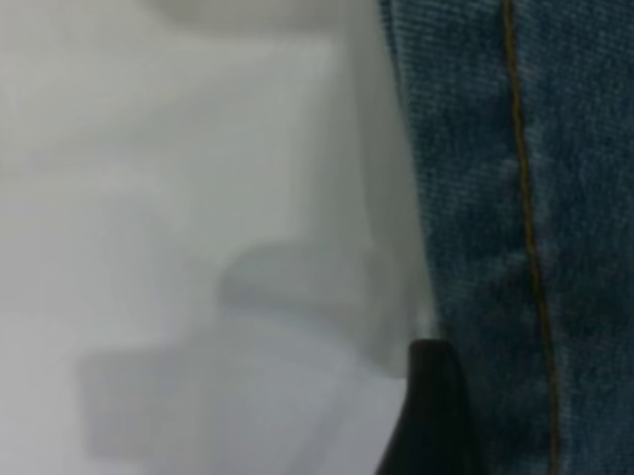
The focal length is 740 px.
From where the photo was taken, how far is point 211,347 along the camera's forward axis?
0.434 feet

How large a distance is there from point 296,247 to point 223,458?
1.72 inches

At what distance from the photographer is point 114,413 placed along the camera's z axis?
13.6 cm

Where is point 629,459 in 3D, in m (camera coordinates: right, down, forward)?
(0.054, 0.038, 0.128)

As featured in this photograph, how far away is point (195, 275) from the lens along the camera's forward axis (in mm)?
128

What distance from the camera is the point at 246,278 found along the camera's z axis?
12.8cm

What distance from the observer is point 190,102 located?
11.8cm

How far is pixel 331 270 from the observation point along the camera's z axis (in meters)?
0.13

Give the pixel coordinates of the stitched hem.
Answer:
(529, 235)

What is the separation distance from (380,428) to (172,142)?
6.5 cm

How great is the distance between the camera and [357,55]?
11.7 centimetres

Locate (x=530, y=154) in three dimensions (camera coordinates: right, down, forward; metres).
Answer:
(0.032, -0.012, 0.110)

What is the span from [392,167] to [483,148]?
0.060ft

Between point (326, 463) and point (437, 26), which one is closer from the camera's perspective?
point (437, 26)

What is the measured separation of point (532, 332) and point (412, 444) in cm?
3.4

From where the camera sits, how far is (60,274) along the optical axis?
127 millimetres

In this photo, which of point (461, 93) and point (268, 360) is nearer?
point (461, 93)
